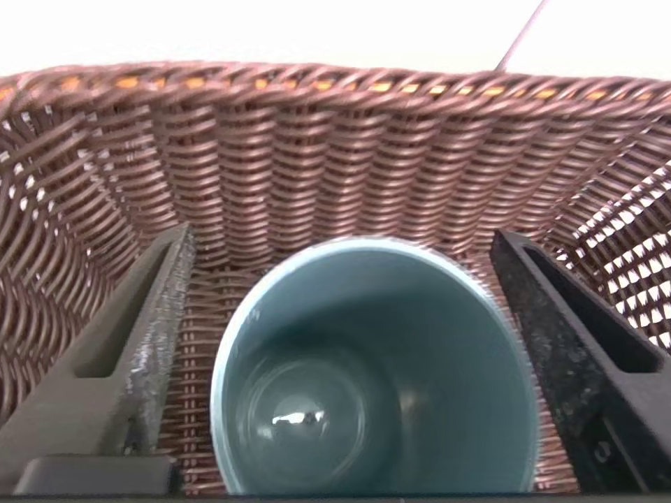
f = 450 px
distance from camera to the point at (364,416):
192 mm
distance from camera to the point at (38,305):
147 mm
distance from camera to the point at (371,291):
137 mm
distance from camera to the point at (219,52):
146 mm
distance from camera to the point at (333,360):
194 mm
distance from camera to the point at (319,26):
142 mm
